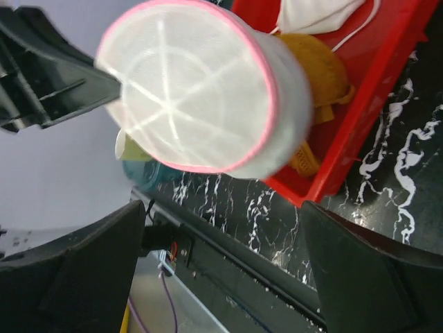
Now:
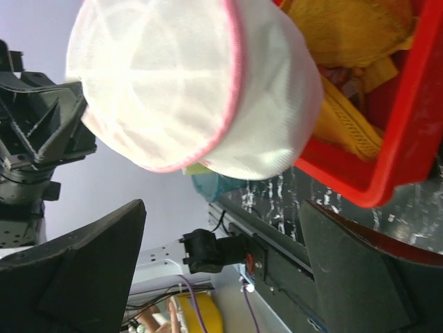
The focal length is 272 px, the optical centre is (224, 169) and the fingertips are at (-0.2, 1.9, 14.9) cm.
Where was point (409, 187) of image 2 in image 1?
[324, 198]
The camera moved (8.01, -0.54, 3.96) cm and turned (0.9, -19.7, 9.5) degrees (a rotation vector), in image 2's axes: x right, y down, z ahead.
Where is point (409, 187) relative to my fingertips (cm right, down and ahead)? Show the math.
Same point in image 1: (324, 198)
Lens distortion: small
With the camera's turn undone = (324, 198) rotated by (-0.9, 19.7, -9.5) degrees = (456, 180)
Disparity in x = 456 - 409 = 47 px
Pixels from centre = 456 - 224 = 232 px
Depth = (focal length × move right - pixels from centre × move ahead) / disparity = (272 × 8.01 - 232 × 3.96) / 47 = (2178.72 - 918.72) / 47 = 1260 / 47 = 26.8 cm
Right of the camera ≈ 18.5 cm
Down from the camera ≈ 1.8 cm
From the fingertips = (right, down, depth) - fingertips = (18.5, 1.8, 26.8) - (-0.2, 1.9, 14.9) = (18.7, -0.1, 11.9) cm
Between the fingers? no
